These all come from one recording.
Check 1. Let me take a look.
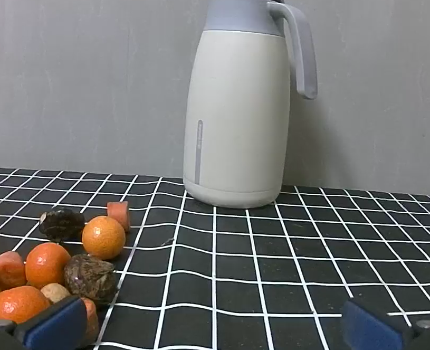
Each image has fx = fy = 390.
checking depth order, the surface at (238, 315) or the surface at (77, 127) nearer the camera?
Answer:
the surface at (238, 315)
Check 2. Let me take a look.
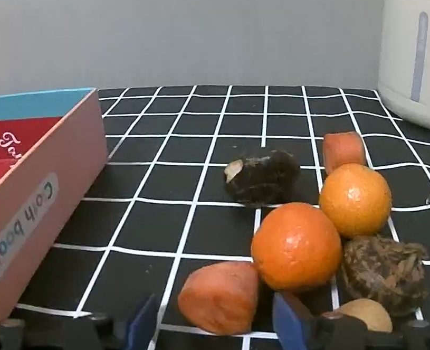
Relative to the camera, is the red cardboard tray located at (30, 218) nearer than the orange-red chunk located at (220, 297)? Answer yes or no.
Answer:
no
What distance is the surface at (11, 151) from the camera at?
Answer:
29 cm
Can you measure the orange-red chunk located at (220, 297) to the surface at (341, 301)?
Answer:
6 cm
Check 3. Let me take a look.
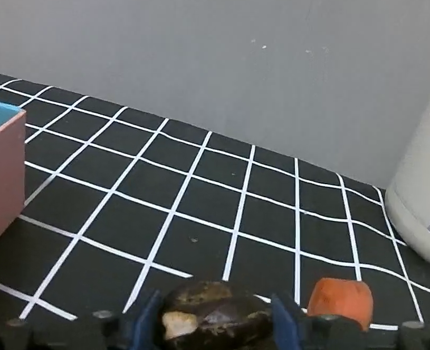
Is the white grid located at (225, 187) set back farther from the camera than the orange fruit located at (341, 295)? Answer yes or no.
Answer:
yes
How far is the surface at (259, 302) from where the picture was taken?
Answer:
13 cm
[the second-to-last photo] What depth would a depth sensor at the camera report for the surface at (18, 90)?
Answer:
51 cm
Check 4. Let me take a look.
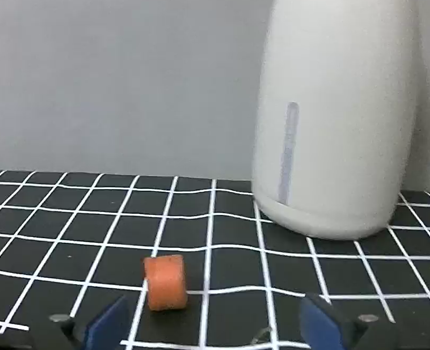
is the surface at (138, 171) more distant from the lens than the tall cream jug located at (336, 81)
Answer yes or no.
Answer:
yes
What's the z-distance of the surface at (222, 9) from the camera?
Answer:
36 cm
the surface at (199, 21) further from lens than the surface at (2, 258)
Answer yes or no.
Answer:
yes
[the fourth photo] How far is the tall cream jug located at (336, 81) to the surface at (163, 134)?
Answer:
21 cm
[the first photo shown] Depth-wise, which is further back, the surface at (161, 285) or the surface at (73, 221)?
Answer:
the surface at (73, 221)
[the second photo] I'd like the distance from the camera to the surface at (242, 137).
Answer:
31 cm
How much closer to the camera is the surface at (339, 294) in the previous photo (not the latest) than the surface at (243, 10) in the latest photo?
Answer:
20 cm
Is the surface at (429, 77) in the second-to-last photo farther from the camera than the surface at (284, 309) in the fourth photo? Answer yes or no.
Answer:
yes
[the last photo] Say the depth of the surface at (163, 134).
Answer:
41 cm
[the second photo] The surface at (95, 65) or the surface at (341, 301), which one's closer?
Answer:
the surface at (341, 301)
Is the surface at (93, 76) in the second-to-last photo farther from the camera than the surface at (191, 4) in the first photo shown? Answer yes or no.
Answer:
no
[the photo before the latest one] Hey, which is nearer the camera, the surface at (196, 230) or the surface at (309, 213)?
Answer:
the surface at (196, 230)
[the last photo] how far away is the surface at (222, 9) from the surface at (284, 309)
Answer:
28 cm
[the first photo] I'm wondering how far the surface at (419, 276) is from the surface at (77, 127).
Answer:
51 cm
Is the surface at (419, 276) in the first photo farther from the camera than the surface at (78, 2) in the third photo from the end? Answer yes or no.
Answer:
no
